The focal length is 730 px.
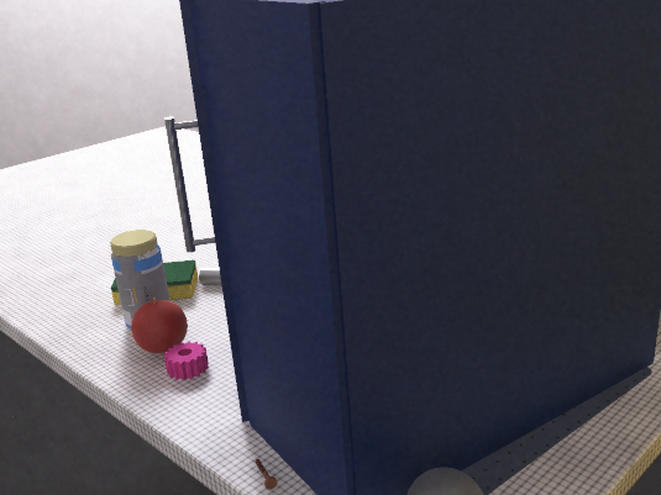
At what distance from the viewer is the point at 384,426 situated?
1.996 ft

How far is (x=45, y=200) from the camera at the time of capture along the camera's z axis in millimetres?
1537

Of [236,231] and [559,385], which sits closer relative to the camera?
[236,231]

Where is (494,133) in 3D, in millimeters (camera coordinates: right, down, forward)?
(129, -89, 578)

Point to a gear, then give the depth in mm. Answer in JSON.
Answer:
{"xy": [185, 361], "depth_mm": 859}

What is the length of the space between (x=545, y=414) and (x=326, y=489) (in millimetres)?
242

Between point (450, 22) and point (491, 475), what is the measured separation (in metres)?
0.408

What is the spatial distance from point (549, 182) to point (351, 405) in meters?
0.256

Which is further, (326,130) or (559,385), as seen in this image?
(559,385)

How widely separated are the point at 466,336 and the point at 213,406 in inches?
12.67

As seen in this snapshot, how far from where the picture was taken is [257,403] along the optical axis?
0.736 meters

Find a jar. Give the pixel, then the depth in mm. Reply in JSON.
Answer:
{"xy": [137, 270], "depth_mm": 938}

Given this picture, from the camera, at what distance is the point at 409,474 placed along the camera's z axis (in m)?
0.645

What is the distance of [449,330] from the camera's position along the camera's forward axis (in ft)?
2.024

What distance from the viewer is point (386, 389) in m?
0.596

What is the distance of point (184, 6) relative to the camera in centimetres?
61.1

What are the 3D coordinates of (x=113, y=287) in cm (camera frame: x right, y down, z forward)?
(-31.1, 5.7, 104.9)

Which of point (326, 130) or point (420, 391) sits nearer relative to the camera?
point (326, 130)

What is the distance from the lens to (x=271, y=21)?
1.649 ft
